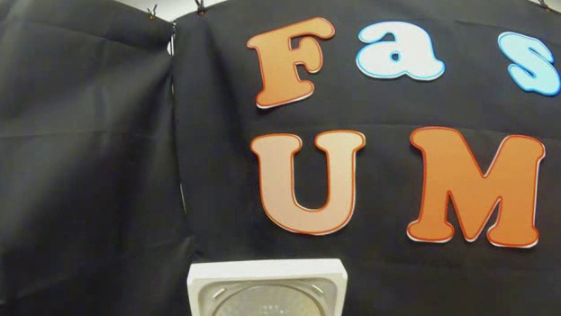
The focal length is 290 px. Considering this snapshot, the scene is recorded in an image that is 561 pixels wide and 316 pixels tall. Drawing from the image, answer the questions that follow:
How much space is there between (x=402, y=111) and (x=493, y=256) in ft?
1.44

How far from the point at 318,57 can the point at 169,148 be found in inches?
23.15

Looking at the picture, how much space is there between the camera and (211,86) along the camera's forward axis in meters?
0.98

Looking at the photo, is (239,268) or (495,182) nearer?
(239,268)

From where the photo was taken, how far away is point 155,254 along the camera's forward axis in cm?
78.4

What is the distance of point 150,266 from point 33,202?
1.433ft

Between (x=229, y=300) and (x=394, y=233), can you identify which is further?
(x=394, y=233)

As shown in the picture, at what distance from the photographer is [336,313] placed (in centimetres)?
37.0

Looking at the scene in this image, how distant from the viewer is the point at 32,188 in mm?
465

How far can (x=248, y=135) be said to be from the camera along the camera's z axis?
0.88 metres

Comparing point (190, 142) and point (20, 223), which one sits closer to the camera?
point (20, 223)

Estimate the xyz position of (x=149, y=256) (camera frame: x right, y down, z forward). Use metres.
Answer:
(-0.402, 0.320, 0.756)

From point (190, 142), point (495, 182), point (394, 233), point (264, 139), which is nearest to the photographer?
point (495, 182)

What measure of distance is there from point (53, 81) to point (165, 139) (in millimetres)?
456

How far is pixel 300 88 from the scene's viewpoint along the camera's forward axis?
2.629ft

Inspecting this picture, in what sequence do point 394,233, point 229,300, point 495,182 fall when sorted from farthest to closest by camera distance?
point 394,233, point 495,182, point 229,300

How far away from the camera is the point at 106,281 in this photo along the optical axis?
0.59 m

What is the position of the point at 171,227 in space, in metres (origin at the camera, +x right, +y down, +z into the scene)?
(-0.362, 0.249, 0.876)

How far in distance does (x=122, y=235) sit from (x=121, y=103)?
0.46 m

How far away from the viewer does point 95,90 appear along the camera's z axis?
703mm

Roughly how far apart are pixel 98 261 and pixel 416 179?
821 mm

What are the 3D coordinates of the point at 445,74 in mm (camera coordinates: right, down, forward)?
(389, -255, 591)

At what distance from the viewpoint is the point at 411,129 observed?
24.66 inches
